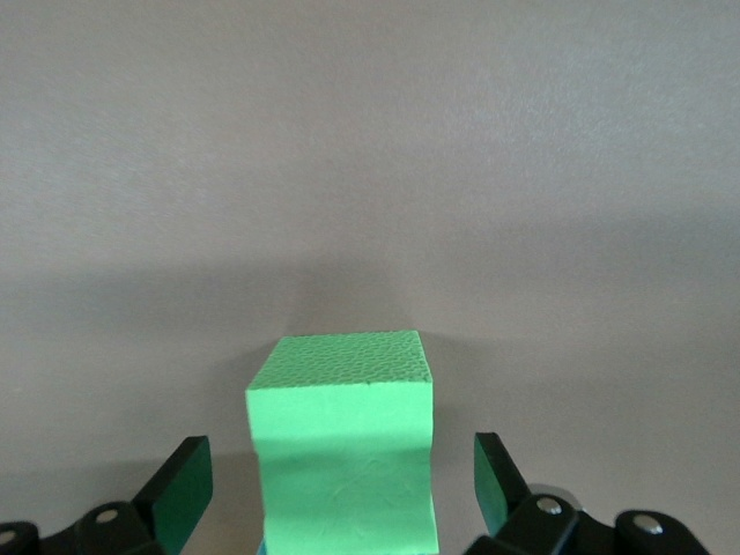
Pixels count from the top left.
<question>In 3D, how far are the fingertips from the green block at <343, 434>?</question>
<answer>About 0.032 m.</answer>
